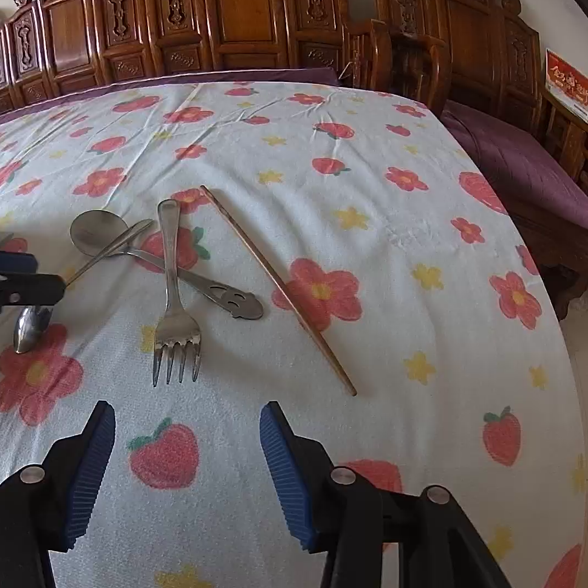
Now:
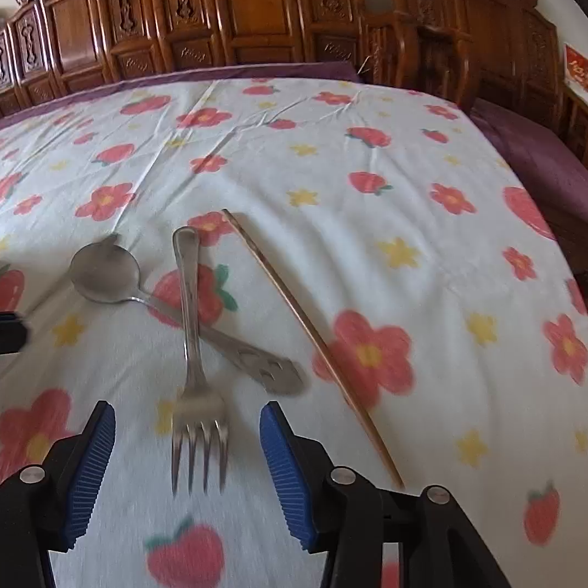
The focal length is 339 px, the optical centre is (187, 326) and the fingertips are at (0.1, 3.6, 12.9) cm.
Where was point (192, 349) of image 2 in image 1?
[172, 286]
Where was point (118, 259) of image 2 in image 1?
[111, 222]
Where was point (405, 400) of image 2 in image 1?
[353, 325]
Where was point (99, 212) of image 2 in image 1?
[94, 190]
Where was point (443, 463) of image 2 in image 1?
[393, 378]
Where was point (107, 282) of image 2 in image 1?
[102, 238]
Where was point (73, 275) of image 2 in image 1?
[73, 234]
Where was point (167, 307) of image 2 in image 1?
[152, 258]
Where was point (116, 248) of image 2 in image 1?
[109, 214]
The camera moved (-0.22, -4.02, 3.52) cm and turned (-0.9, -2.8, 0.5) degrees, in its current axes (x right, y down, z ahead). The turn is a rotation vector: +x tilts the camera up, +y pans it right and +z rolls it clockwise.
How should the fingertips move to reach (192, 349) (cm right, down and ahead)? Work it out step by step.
Match in image 1: (172, 286)
Lens distortion: small
Corrected for the turn = (172, 286) rotated by (0.9, 2.8, -0.5) degrees = (188, 281)
Parallax in y = 281 - 349 = -68 px
Pixels from centre = 281 - 326 = -45 px
Depth = (focal length * move down - pixels from centre * move ahead) / parallax = (339 * (-4.02) - (-45) * 3.52) / (-68) = (-1362.78 - (-158.4)) / (-68) = -1204.38 / (-68) = 17.7 cm
Right of the camera = (x - centre x) * depth / focal length = (192 - 187) * 17.7 / 339 = 0.3 cm
Down from the camera = (y - centre y) * depth / focal length = (349 - 326) * 17.7 / 339 = 1.2 cm
From the fingertips = (right, down, depth) - fingertips = (0.3, 1.2, 17.7) - (0.1, 3.6, 12.9) = (0.2, -2.4, 4.8) cm
Between the fingers? no
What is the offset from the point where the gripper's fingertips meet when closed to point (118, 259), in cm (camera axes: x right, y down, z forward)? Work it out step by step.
Match in image 1: (111, 222)
Lens distortion: too large to triangulate
Depth ≈ 21.7 cm
Right of the camera ≈ -4.5 cm
Down from the camera ≈ -4.5 cm
From the fingertips = (right, down, depth) - fingertips = (-4.5, -4.5, 21.7) - (0.1, 3.6, 12.9) = (-4.6, -8.1, 8.8) cm
Between the fingers? no
